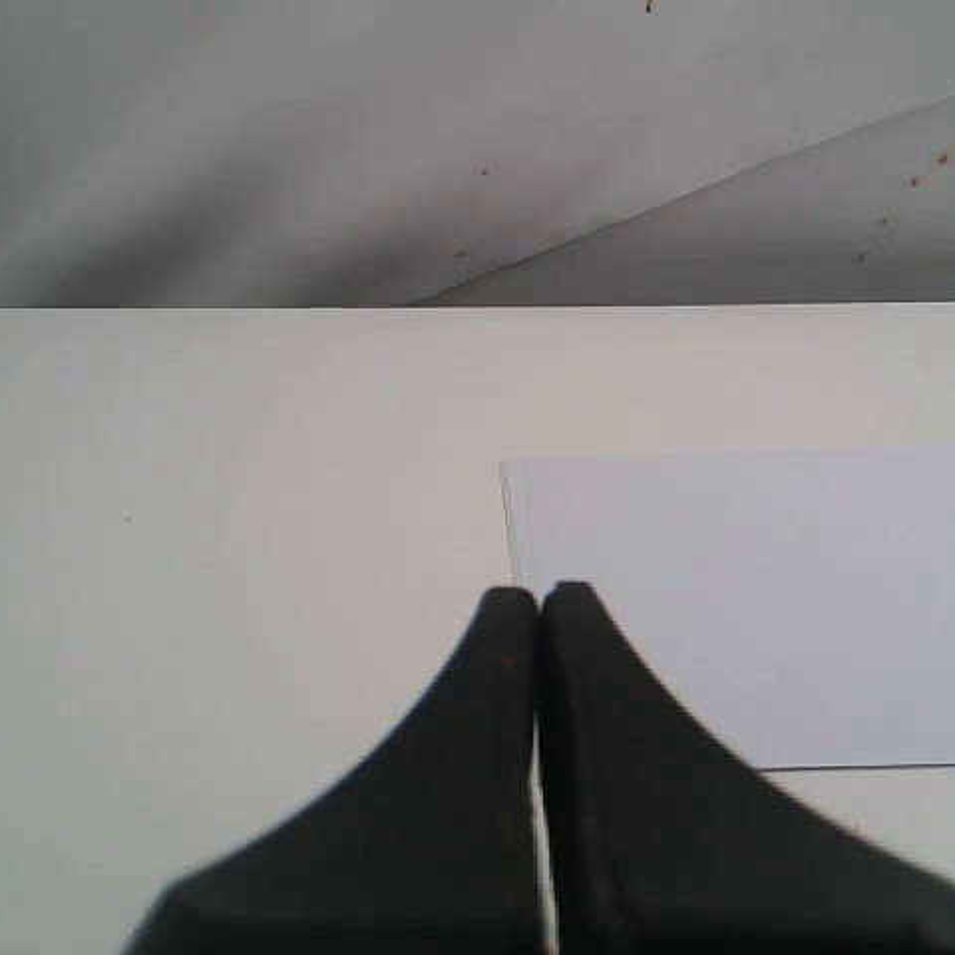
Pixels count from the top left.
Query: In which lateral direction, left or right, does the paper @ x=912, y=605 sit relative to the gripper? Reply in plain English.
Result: To reach the paper, the hand has to go right.
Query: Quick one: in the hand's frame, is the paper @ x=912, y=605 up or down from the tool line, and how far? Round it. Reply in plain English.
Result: The up/down offset of the paper @ x=912, y=605 from the tool axis, in the end effector's frame, is 16 centimeters down.
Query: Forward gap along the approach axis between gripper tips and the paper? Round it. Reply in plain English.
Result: The along-axis distance from the fingertips to the paper works out to 30 centimeters.
